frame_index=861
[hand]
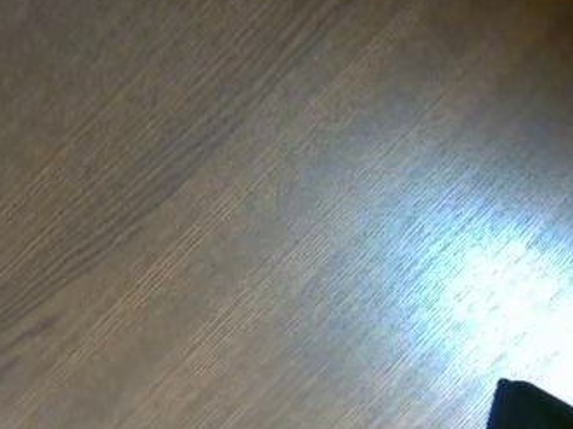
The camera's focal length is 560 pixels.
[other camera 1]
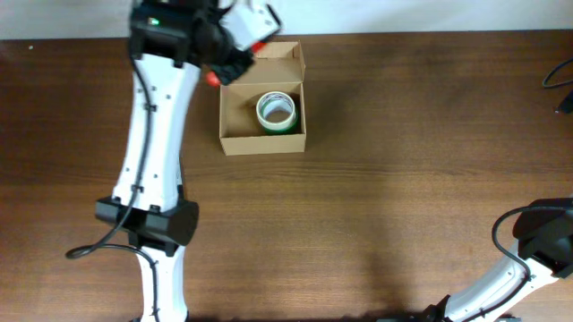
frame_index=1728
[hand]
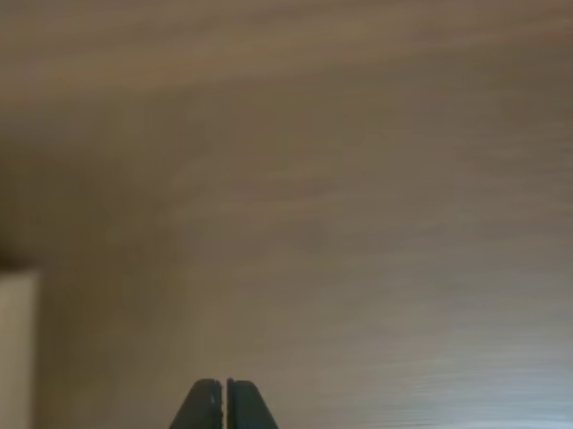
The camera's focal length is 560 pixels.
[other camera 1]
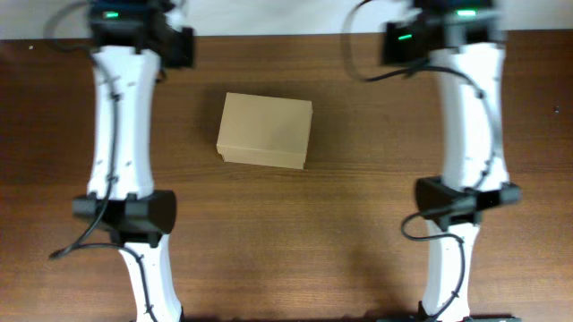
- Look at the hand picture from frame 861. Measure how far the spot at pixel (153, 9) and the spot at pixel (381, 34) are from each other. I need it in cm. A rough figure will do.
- roughly 14 cm
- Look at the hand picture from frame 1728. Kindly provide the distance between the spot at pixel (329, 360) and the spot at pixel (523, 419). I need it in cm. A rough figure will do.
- roughly 13 cm
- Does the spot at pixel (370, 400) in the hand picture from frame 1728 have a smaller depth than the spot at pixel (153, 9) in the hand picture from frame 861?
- no
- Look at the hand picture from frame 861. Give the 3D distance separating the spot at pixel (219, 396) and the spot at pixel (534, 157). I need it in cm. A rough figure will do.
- roughly 26 cm
